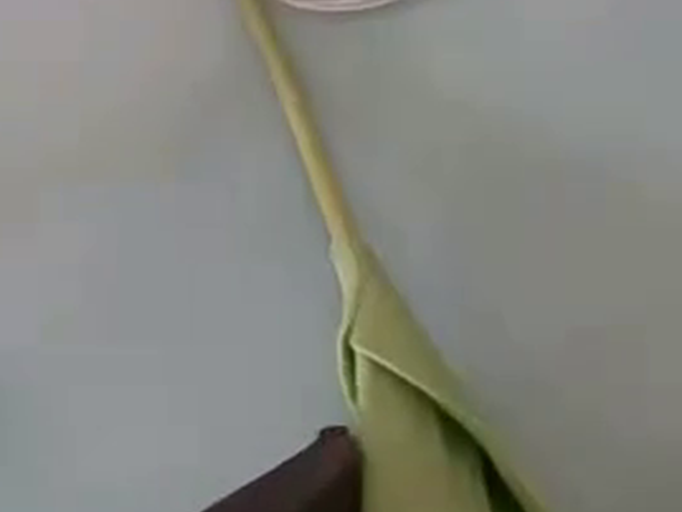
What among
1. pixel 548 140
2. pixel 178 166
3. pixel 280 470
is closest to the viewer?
pixel 280 470

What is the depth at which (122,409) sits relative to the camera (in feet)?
0.443

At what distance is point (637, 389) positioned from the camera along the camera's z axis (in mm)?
110

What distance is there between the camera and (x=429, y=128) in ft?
0.495

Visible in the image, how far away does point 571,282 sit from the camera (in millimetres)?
124

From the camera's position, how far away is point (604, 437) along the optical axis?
10.8cm

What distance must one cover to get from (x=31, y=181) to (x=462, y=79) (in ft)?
0.280

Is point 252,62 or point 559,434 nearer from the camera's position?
point 559,434

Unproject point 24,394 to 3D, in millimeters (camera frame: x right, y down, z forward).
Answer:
(-50, 23, 143)

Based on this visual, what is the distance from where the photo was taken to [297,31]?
0.177 m

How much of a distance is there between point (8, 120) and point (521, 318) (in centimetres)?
11.9

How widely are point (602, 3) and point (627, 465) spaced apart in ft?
0.310

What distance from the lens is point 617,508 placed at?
0.102m

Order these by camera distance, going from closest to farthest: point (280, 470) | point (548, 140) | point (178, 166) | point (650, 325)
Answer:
point (280, 470), point (650, 325), point (548, 140), point (178, 166)

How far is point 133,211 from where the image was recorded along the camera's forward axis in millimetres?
160

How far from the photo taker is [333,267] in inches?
5.47

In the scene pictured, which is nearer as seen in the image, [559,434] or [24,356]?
[559,434]

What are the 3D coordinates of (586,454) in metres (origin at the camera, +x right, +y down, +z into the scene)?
(0.034, 0.027, 0.107)

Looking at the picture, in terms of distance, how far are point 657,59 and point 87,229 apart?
10.8 cm

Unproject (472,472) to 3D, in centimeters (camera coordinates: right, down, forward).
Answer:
(1.8, 2.9, 10.6)

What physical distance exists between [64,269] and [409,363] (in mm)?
70

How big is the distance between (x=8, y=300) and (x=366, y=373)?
71 millimetres
